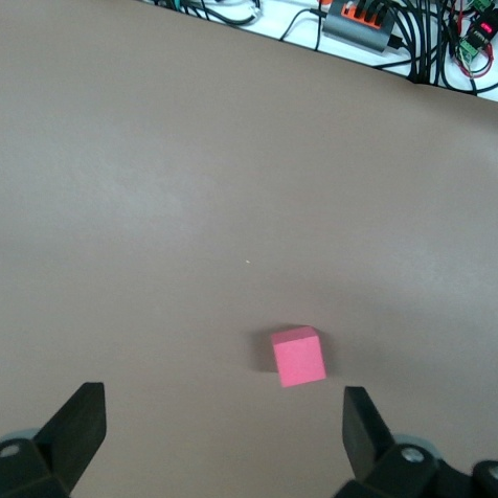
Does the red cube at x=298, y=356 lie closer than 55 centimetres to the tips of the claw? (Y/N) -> Y
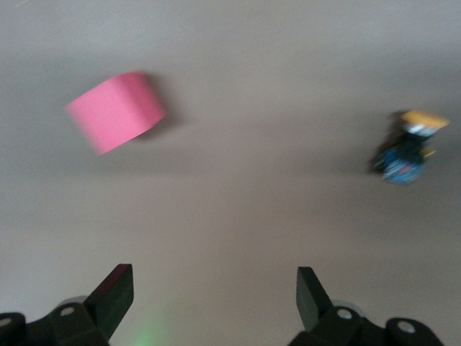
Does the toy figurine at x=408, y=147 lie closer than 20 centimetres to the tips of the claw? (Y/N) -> N
